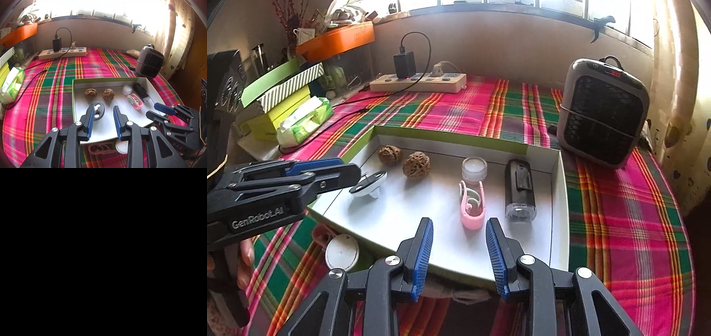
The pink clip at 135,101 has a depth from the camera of 19.3 centimetres.
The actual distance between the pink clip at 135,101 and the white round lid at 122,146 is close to 11.9 centimetres.
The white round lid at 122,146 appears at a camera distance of 10.5 centimetres.
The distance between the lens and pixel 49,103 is 16.4 centimetres.
